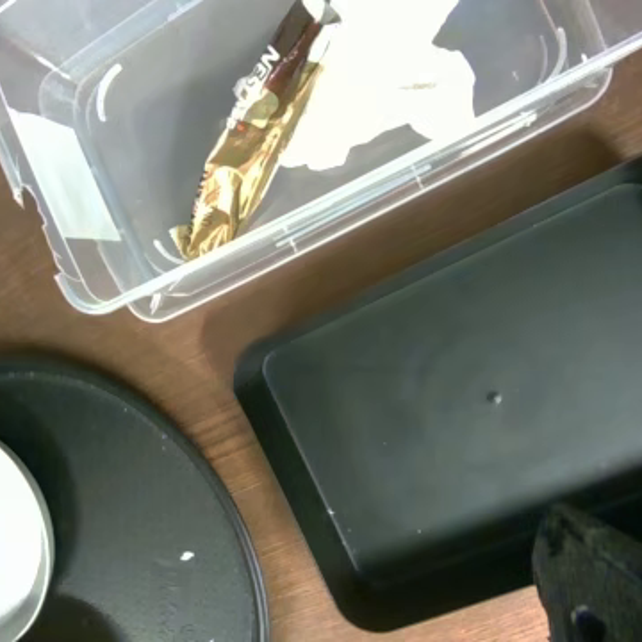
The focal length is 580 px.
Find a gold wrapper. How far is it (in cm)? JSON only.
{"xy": [271, 91], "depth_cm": 30.1}
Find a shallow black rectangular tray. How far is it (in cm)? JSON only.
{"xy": [573, 368], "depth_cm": 33.4}
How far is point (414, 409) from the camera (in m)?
0.358
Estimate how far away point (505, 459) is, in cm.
34.6
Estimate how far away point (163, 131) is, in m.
0.386
